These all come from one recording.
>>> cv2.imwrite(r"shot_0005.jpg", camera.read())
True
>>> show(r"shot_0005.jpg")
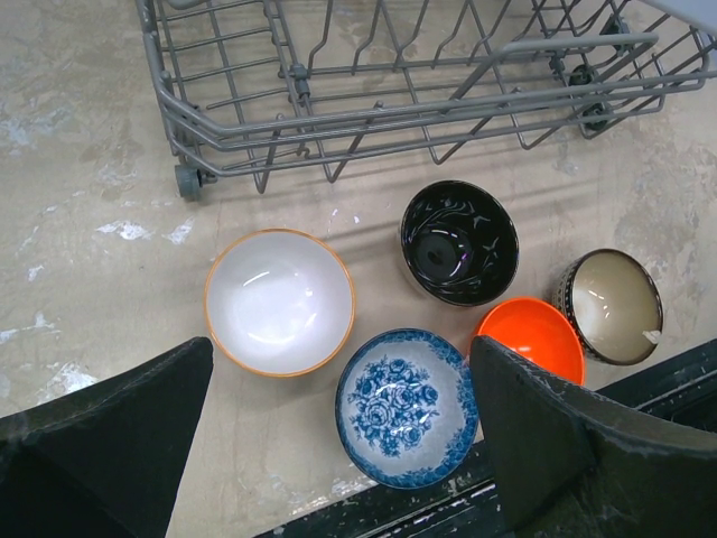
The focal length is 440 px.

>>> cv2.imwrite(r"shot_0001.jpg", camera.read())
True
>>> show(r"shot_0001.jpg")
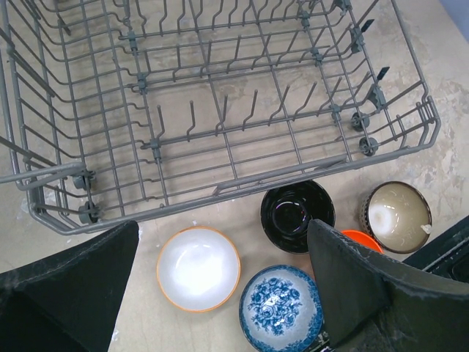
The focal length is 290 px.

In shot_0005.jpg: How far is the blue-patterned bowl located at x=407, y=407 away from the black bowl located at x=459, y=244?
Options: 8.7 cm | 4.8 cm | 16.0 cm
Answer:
16.0 cm
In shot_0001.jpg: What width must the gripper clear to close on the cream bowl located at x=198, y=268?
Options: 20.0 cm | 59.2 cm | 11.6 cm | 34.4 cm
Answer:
11.6 cm
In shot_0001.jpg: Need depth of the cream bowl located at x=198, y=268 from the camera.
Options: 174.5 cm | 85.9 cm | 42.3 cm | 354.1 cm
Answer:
42.3 cm
